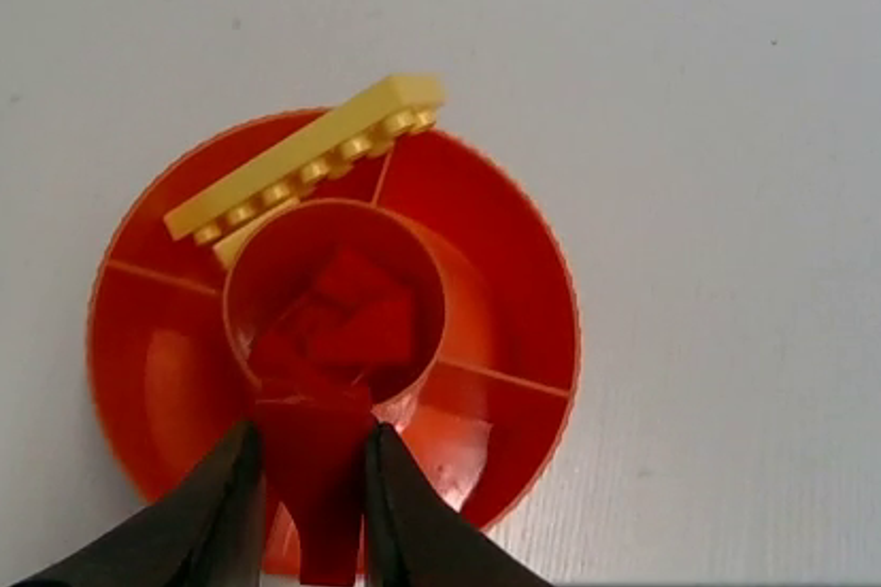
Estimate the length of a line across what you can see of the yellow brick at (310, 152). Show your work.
Physical size ≈ 9.8 cm
Edge pixels: (169, 227), (439, 85)
Size in pixels = √((439 − 169)² + (227 − 85)²) = 305 px
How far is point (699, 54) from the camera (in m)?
0.390
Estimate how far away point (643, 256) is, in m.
0.363
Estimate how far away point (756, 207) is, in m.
0.371
